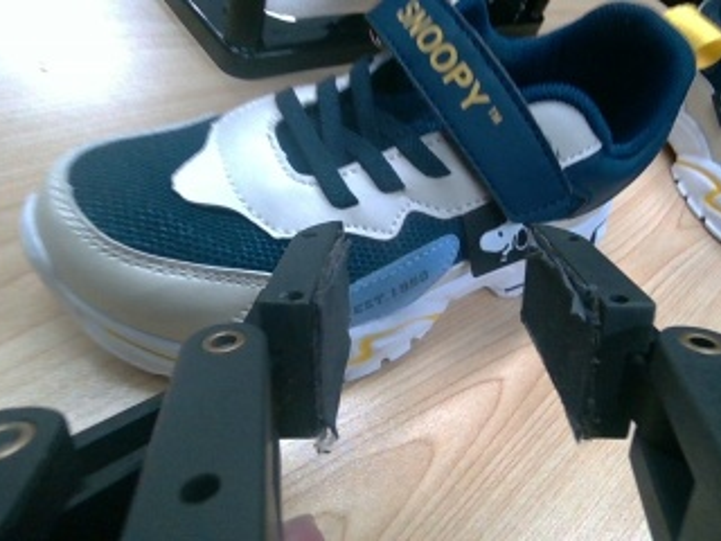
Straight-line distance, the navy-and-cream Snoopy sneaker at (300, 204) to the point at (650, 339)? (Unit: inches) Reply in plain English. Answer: As the crow flies, the navy-and-cream Snoopy sneaker at (300, 204) to the point at (650, 339) is 3.7 inches.
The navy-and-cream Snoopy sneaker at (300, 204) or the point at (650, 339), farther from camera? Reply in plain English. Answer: Of the two, the navy-and-cream Snoopy sneaker at (300, 204) and the point at (650, 339), the farther is the navy-and-cream Snoopy sneaker at (300, 204).
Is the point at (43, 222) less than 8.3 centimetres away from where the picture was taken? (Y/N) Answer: N.
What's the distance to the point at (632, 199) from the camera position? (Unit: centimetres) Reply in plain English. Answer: Seen from the camera, the point at (632, 199) lies at a depth of 28.0 centimetres.
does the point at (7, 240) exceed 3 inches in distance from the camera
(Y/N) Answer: Y.
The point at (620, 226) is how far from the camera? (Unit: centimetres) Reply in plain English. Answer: The point at (620, 226) sits 26.1 centimetres from the camera.
